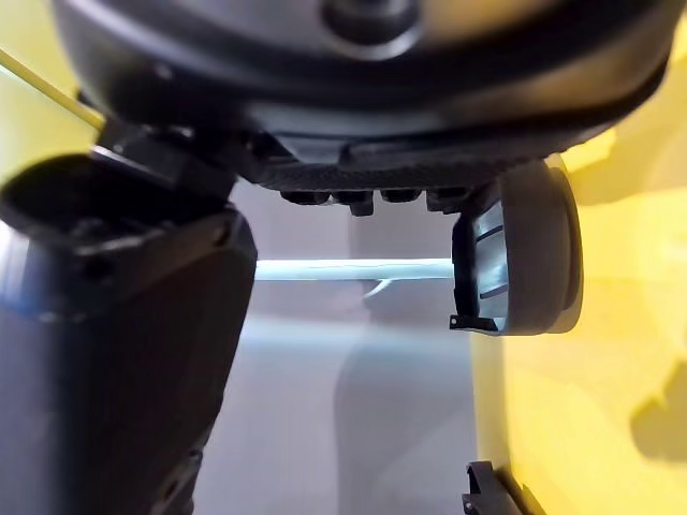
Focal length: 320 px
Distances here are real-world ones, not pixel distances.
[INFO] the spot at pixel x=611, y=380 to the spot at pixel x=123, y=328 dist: 18 centimeters
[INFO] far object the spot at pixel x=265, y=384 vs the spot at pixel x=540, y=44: the spot at pixel x=265, y=384
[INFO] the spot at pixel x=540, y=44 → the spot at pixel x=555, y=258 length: 14 centimeters
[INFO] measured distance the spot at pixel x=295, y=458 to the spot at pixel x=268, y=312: 32 centimeters
